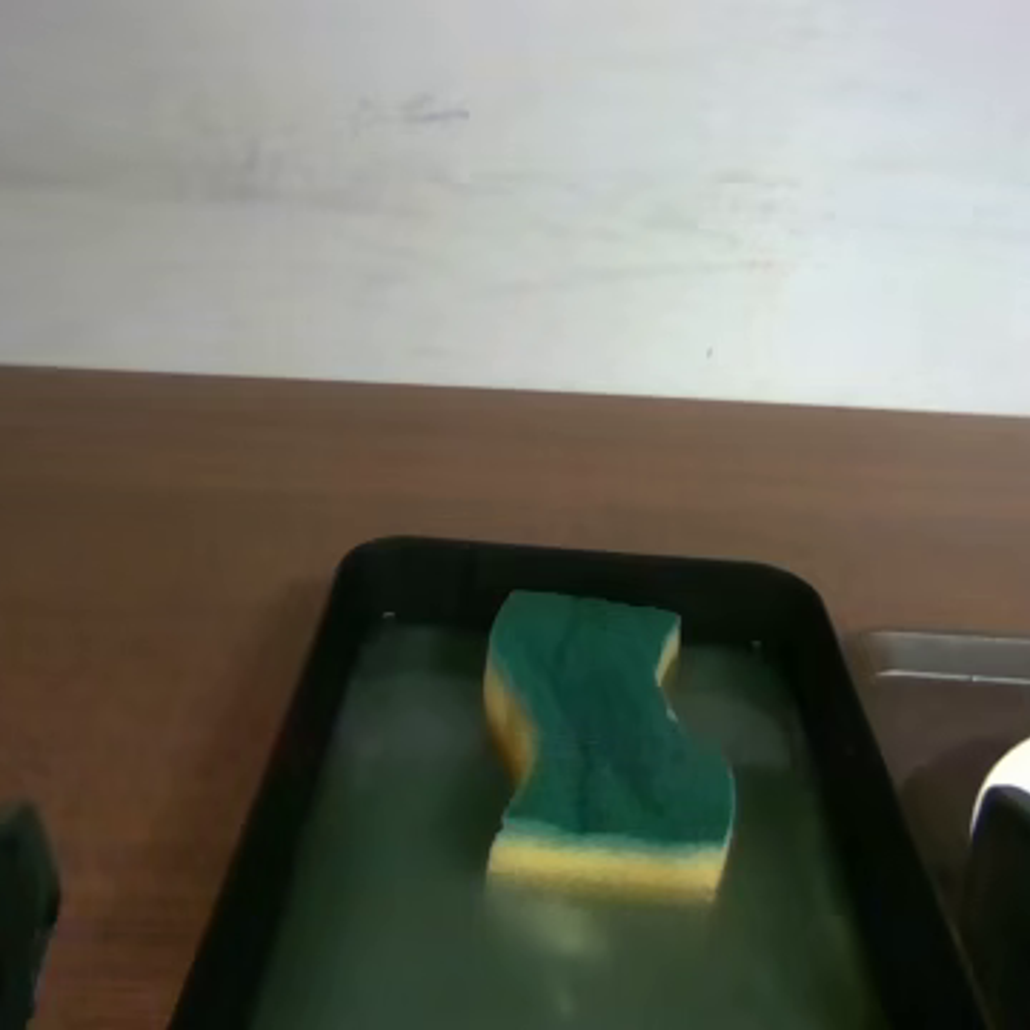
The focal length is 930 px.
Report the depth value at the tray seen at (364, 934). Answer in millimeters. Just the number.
261
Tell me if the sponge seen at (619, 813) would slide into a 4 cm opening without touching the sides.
no
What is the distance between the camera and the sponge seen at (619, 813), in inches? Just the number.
10.9
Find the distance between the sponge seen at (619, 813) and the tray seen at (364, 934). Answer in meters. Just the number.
0.081
